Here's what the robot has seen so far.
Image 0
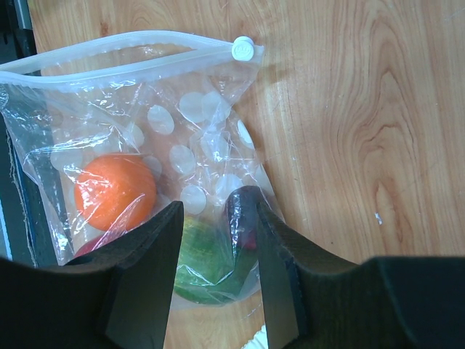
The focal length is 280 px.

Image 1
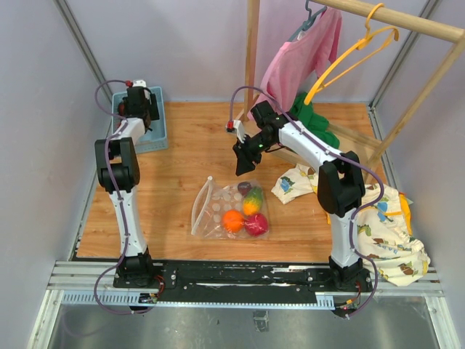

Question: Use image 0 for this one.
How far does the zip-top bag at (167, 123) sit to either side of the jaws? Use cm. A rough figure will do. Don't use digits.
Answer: Six centimetres to the left

